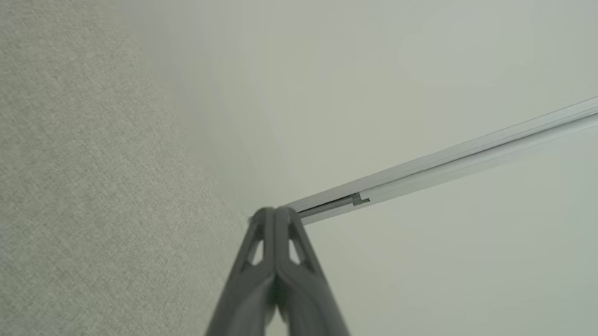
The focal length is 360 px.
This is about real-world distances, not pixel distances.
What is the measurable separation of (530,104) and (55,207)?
732 mm

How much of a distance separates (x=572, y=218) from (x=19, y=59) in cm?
90.6

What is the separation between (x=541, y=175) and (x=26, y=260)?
0.809m

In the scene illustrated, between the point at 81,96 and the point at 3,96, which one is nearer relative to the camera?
the point at 3,96

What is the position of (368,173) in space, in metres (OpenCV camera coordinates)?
(0.138, 0.009, 0.732)

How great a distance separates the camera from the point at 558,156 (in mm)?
688

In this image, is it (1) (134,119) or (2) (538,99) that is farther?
(2) (538,99)

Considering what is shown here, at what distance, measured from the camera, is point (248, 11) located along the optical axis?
0.633 m

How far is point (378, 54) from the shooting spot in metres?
0.645

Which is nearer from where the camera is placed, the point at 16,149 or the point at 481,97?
the point at 16,149

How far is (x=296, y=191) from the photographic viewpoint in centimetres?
76.0

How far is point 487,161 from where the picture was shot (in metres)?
0.711

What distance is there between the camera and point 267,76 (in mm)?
673

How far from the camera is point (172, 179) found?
1.032 feet

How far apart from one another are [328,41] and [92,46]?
0.438 m

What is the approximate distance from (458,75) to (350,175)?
0.263 meters

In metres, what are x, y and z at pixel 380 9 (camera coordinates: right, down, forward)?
(0.135, -0.265, 0.619)

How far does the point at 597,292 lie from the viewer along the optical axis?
0.730 metres

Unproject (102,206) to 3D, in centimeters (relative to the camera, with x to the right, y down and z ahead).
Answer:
(-12.6, 2.4, 22.2)

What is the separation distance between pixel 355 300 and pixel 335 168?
0.356 m

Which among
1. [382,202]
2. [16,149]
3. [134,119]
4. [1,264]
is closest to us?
[1,264]

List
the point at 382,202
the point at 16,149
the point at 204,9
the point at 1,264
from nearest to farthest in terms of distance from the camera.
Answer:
the point at 1,264 < the point at 16,149 < the point at 204,9 < the point at 382,202

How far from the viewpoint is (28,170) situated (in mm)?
182
